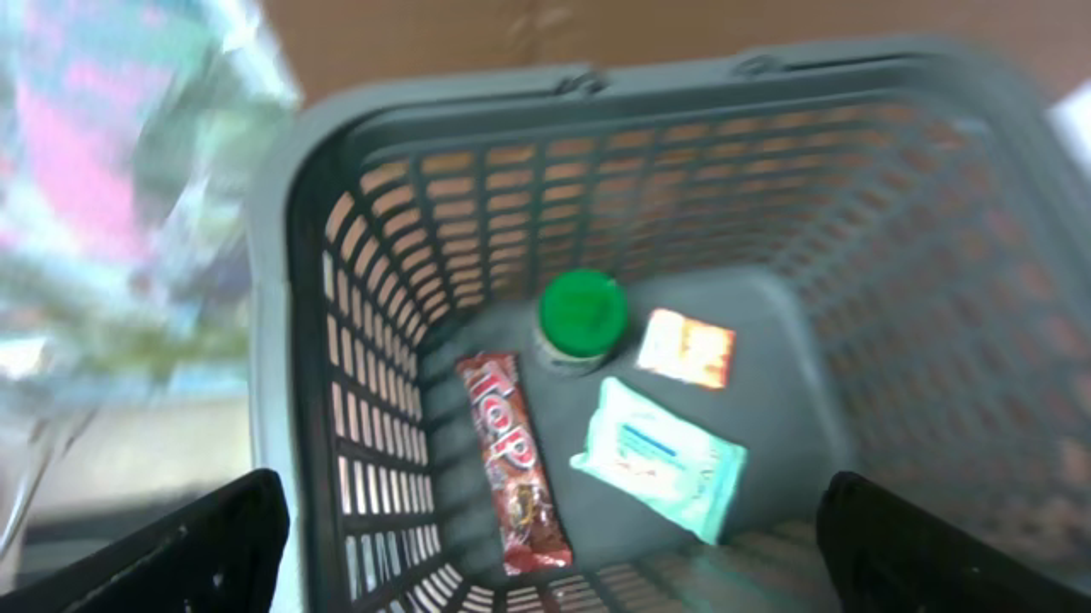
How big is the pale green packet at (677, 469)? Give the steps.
True span ≈ 12.7 cm
Edges: (591, 422), (730, 498)
Span in the image = √((730 - 591)² + (498 - 422)²) = 158 px
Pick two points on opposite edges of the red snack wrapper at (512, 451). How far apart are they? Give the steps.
True span ≈ 17.1 cm
Edges: (489, 354), (540, 567)
Span in the image = √((540 - 489)² + (567 - 354)²) = 219 px
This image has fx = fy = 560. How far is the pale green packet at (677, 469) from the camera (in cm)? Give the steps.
Depth = focal length × true span / span in the image = 560 × 12.7 / 158 = 45.0 cm
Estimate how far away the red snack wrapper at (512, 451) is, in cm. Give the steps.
Depth = focal length × true span / span in the image = 560 × 17.1 / 219 = 43.7 cm
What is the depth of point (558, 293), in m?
0.418
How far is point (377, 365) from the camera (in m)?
0.355
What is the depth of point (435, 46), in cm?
42.9
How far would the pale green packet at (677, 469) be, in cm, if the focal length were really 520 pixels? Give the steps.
Depth = focal length × true span / span in the image = 520 × 12.7 / 158 = 41.8 cm
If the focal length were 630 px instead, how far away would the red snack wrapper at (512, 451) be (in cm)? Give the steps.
Depth = focal length × true span / span in the image = 630 × 17.1 / 219 = 49.2 cm
